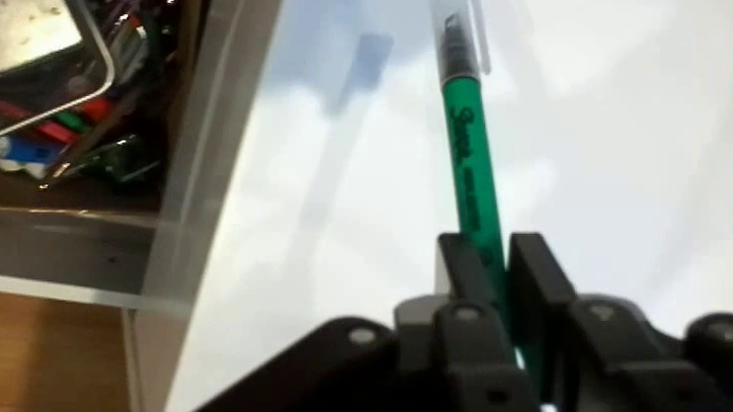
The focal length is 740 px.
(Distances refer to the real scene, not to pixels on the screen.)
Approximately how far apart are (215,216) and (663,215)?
0.700ft

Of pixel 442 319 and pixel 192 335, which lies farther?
pixel 192 335

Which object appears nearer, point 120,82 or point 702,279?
point 702,279

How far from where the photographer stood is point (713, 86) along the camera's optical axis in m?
0.345

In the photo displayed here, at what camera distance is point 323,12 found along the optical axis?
27.6 centimetres

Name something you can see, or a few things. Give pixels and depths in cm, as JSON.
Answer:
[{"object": "green sharpie", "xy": [477, 169], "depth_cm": 17.5}]

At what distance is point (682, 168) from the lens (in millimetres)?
355

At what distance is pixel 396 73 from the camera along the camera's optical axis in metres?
0.293

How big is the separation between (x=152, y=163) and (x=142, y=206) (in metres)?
0.034

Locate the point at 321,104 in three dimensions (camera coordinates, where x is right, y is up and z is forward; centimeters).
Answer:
(-1.8, 3.9, 28.7)

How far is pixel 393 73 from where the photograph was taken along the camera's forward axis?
29.3 centimetres

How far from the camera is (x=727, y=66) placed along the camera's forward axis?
0.344 m

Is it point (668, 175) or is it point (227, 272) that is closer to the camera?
point (227, 272)

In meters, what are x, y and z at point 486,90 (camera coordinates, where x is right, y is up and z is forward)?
(0.050, 0.048, 0.309)

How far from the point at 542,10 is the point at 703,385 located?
9.09 inches

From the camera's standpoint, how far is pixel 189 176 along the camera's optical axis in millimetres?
431

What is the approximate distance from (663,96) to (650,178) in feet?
0.127

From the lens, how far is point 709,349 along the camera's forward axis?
0.118m
